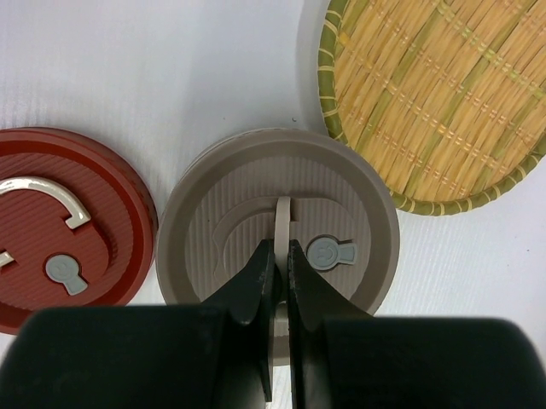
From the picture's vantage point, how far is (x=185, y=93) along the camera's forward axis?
0.185 metres

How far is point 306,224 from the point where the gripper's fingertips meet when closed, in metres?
0.016

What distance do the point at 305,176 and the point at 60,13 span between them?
5.78 inches

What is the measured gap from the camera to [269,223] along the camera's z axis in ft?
0.483

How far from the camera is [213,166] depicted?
0.146 m

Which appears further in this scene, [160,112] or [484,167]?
[484,167]

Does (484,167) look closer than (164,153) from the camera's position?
No

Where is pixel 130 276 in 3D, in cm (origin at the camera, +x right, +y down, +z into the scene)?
(-8.4, 4.1, 19.0)

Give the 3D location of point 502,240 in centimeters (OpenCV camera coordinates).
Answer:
(17.7, 2.8, 26.0)

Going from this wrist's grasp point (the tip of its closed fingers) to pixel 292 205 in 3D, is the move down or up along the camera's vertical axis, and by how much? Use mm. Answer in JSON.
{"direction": "up", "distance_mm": 19}

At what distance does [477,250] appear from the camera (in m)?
0.258

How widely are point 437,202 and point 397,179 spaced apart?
0.107 feet

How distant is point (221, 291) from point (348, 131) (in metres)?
0.136

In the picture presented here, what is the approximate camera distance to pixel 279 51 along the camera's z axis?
0.625ft

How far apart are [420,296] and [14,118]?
0.287 meters

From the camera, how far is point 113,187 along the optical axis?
17.8 cm

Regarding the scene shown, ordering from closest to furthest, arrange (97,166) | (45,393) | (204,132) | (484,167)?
(45,393) < (97,166) < (204,132) < (484,167)

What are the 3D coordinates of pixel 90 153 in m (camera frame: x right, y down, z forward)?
(-0.094, -0.026, 0.167)

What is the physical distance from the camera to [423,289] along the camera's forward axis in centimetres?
25.6

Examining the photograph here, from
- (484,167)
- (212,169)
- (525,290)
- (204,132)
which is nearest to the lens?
(212,169)

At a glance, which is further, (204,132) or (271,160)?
(204,132)

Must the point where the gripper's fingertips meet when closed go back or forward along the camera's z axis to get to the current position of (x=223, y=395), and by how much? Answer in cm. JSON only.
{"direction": "back", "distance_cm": 11.0}

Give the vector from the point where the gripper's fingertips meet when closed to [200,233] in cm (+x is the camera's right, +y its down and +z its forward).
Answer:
(-3.6, -0.6, 0.3)

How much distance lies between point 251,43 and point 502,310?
0.290 metres

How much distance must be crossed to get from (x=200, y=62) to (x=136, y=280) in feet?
0.419

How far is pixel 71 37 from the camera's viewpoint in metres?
0.167

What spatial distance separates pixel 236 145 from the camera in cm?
14.5
